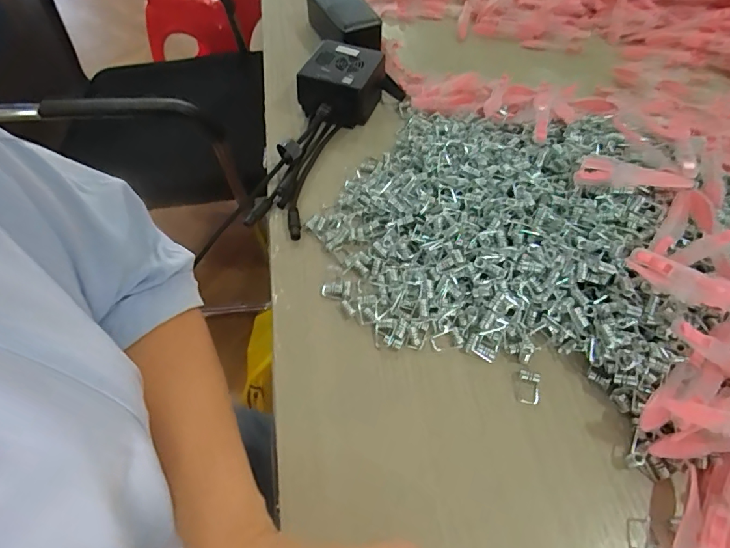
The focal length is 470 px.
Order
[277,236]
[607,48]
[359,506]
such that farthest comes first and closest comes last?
1. [607,48]
2. [277,236]
3. [359,506]

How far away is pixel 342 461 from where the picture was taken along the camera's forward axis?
30.1 centimetres

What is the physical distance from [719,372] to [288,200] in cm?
34.7

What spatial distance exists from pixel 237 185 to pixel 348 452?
0.609m

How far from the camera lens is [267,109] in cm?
50.9

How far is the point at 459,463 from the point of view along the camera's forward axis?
0.986 feet

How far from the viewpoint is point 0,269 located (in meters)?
0.187

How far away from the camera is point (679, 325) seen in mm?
303

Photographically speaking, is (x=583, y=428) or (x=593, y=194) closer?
(x=583, y=428)

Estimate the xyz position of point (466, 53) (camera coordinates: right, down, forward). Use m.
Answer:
(0.138, -0.301, 0.627)

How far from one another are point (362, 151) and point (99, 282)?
11.10 inches

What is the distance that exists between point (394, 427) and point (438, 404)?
0.034 m

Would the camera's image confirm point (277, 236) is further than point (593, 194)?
Yes

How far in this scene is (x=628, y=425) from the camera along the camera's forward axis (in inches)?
12.48

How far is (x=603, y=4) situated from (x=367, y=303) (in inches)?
22.16

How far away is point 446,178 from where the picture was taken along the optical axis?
40.9cm

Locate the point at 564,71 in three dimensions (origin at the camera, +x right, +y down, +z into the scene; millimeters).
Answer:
(238, -243, 552)

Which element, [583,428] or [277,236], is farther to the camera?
[277,236]

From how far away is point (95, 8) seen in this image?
1.988 metres

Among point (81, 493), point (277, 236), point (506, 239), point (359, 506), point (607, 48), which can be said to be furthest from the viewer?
point (607, 48)

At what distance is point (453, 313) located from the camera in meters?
0.353

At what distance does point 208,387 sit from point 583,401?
25.1cm

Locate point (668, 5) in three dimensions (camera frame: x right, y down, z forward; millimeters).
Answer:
(398, -353, 605)
